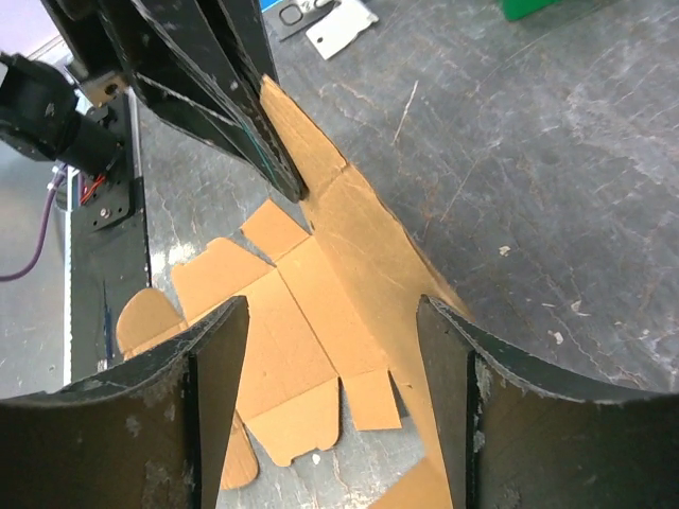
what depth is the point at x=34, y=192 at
around 23 inches
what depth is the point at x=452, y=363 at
around 4 inches
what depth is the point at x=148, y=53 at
around 6 inches
